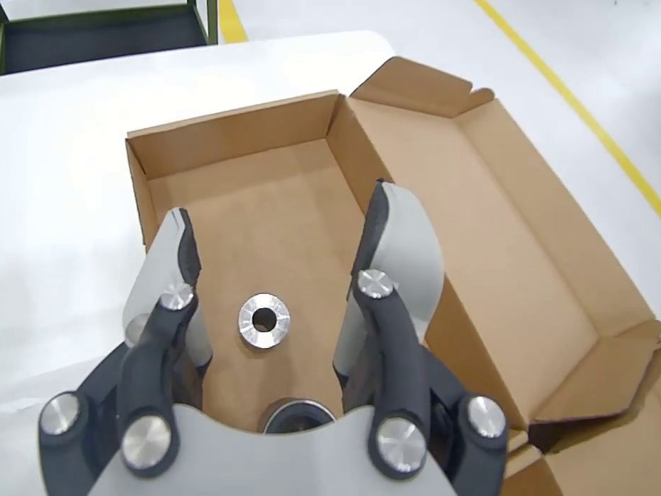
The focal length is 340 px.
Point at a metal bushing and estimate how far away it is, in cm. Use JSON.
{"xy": [264, 320], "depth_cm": 29.1}
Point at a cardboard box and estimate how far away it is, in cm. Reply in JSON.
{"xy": [542, 323], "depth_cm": 28.9}
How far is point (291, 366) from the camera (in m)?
0.28
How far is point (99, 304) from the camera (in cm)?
29.2
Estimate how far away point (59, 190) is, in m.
0.34
